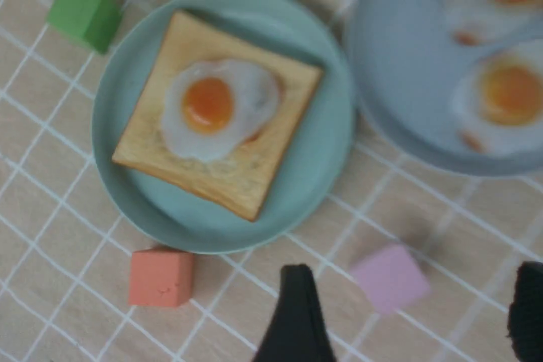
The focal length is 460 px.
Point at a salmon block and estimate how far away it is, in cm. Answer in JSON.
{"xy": [161, 278], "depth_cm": 30.8}
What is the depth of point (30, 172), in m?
0.370
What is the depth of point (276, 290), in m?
0.328
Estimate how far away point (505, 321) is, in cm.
30.2
